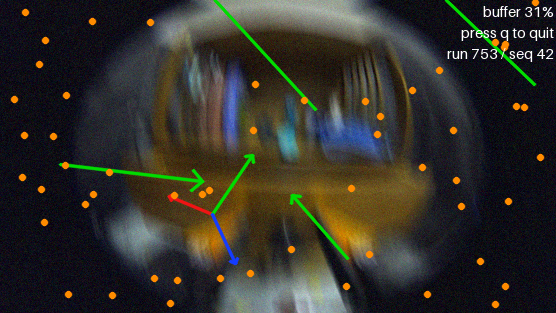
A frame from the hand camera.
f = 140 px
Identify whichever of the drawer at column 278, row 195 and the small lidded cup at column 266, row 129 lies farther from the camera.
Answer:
small lidded cup
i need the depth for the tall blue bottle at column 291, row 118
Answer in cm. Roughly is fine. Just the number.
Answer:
44
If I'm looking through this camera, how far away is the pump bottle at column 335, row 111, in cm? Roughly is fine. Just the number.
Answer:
44
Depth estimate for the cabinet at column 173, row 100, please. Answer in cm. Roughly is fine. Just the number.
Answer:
71
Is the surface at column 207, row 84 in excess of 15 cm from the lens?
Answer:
Yes.
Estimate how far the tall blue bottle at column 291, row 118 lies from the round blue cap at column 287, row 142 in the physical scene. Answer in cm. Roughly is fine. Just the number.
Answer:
24
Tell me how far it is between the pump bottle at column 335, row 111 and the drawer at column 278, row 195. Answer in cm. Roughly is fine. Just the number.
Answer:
44
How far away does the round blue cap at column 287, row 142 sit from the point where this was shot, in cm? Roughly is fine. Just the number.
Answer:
24
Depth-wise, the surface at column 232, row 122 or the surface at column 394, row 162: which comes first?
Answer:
surface at column 394, row 162
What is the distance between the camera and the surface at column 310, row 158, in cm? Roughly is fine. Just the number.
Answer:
22
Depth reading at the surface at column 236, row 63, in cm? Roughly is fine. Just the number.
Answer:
41
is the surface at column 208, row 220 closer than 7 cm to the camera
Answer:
No.
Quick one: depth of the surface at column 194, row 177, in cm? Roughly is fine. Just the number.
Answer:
13
